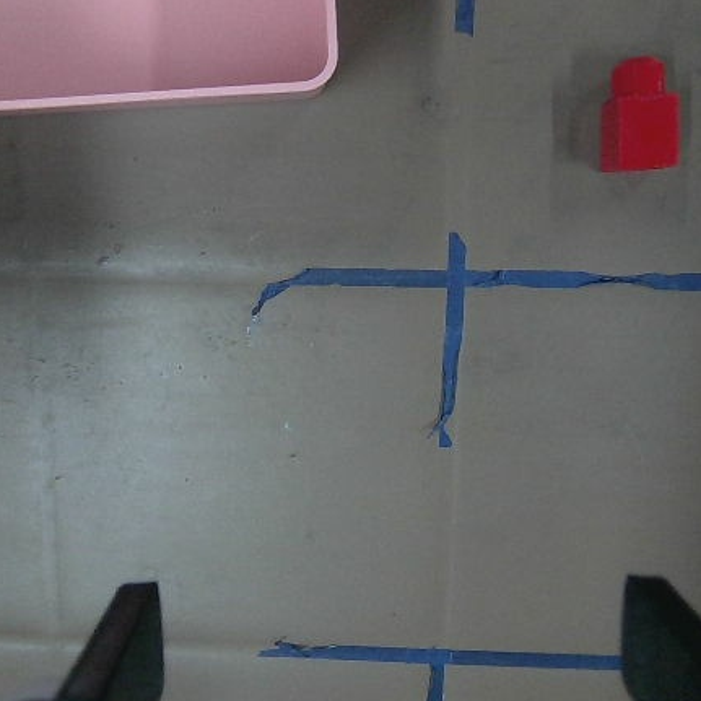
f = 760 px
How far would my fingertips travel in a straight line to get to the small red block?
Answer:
From the fingertips, the distance to the small red block comes to 31.1 centimeters.
